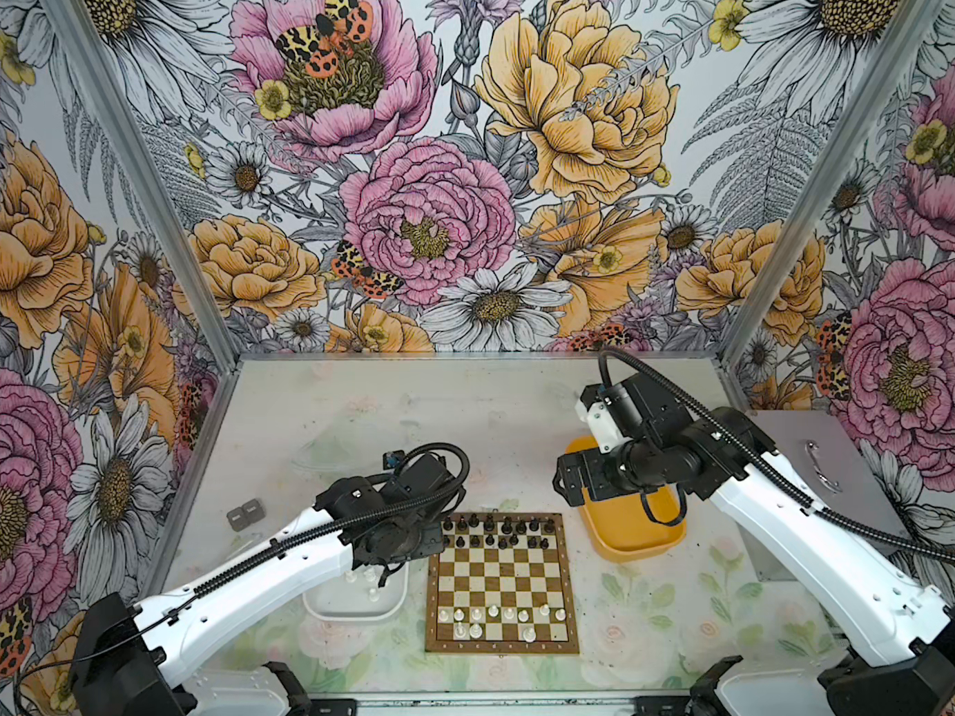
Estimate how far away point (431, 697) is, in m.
0.787
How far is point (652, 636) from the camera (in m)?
0.838
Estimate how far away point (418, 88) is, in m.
0.856
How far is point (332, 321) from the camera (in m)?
1.218
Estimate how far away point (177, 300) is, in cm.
106.4
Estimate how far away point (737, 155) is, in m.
0.936
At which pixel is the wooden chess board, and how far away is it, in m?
(500, 583), 0.878 m
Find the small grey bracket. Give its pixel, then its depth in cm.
(252, 511), 96.2 cm
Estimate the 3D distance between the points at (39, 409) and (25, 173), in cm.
31.3
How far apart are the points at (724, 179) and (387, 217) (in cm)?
63.4
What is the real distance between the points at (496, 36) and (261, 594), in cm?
83.8
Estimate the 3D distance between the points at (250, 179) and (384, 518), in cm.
74.7
